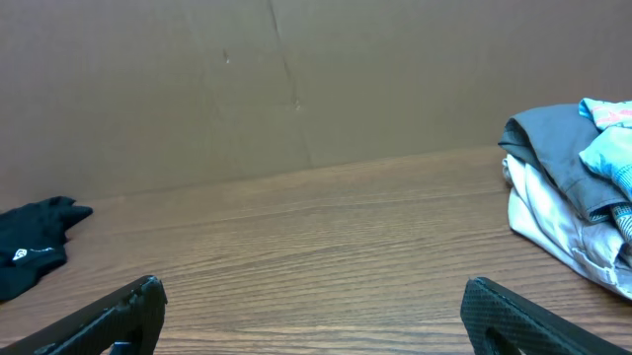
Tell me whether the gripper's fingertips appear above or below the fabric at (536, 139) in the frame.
below
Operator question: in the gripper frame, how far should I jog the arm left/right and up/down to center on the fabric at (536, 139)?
251 mm to the right; 40 mm down
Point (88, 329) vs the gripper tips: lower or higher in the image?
lower
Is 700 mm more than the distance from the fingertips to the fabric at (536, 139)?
yes
